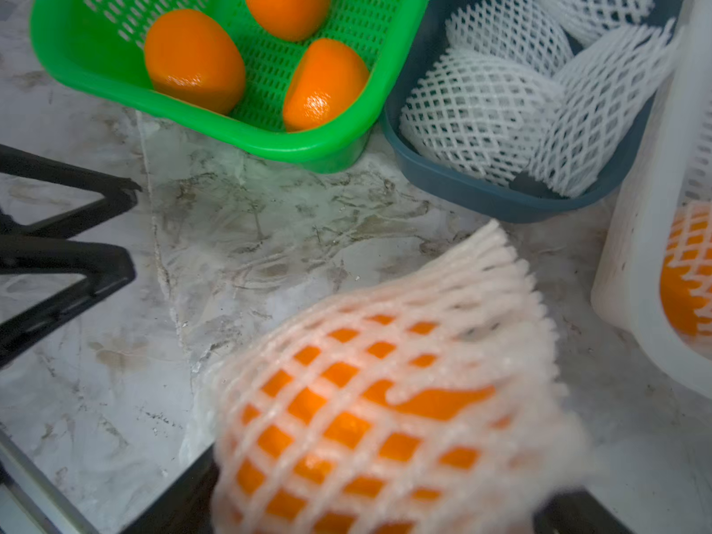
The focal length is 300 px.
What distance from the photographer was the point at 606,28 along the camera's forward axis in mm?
202

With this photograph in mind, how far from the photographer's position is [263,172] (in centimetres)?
28.4

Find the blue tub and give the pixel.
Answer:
(486, 199)

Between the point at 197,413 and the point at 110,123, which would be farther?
the point at 110,123

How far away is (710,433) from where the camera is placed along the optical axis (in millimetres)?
188

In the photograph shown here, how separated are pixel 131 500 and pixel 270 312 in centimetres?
17.5

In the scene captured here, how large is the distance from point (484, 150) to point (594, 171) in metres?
0.07

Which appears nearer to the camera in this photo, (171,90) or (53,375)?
(171,90)

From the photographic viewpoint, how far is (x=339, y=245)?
25.8 cm

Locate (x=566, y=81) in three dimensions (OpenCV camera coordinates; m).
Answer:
(0.138, -0.113, 0.186)

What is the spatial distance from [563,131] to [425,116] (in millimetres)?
91

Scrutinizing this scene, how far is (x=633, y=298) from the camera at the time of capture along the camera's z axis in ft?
0.39

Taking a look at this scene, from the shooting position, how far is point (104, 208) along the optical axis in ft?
0.62

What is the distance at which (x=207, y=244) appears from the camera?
0.921ft

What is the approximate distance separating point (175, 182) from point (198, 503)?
295 mm

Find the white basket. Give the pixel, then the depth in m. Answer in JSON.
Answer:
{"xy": [625, 277], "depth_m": 0.124}

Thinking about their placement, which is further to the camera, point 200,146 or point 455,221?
point 200,146

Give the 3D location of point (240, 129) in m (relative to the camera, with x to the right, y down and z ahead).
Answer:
(-0.066, -0.074, 0.178)

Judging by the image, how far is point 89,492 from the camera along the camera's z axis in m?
0.26
